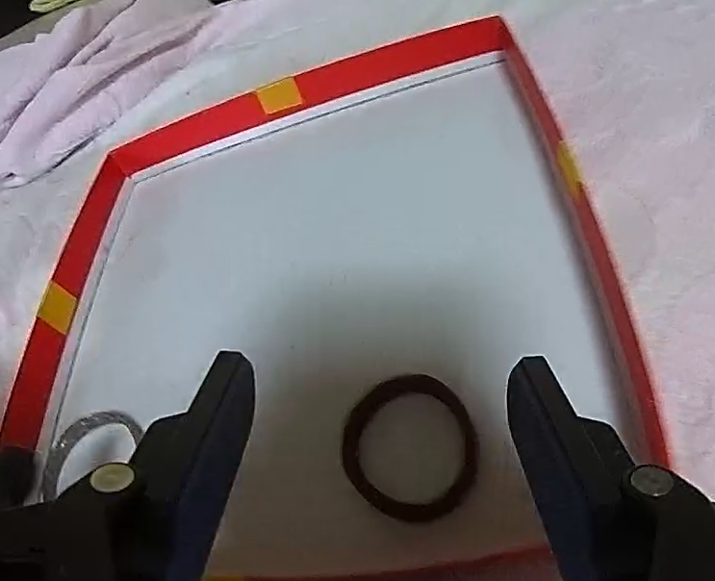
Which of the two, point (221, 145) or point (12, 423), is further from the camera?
Point (221, 145).
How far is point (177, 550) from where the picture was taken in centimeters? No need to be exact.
Approx. 8 cm.
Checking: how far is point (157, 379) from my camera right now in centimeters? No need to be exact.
Approx. 26 cm.
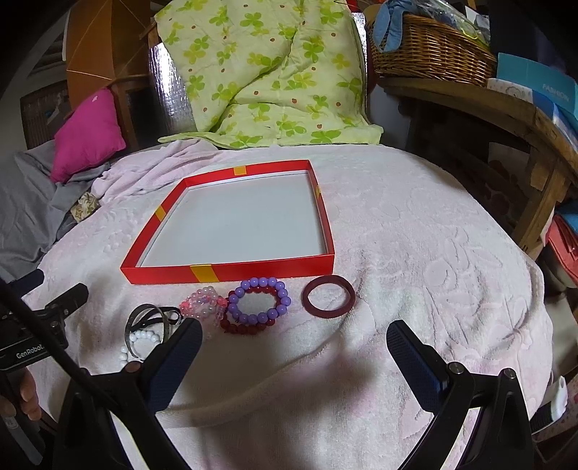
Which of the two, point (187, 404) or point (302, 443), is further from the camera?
Point (187, 404).
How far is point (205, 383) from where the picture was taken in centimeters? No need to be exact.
Approx. 16 cm.
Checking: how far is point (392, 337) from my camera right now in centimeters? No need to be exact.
Approx. 10 cm.
